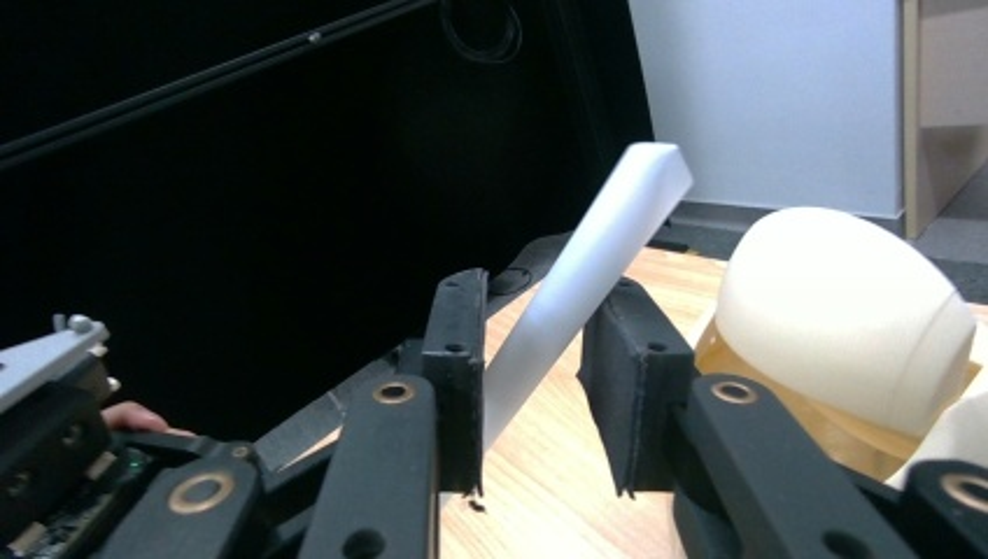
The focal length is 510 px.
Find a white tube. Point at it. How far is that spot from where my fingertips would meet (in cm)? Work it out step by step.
Where the fingertips would meet: at (532, 318), depth ~ 11.2 cm
White tube: at (648, 180), depth ~ 8.4 cm
Forward = object depth - fingertip depth = 8.4 - 11.2 = -2.8 cm
Right of the fingertips ~ 1.7 cm
Down from the fingertips ~ -2.5 cm
Distance = sqrt(forward**2 + right**2 + down**2) = sqrt((-2.8)**2 + 1.7**2 + (-2.5)**2) = 4.1 cm
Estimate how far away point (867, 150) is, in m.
1.330
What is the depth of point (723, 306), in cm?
22.1
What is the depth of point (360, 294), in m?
1.476
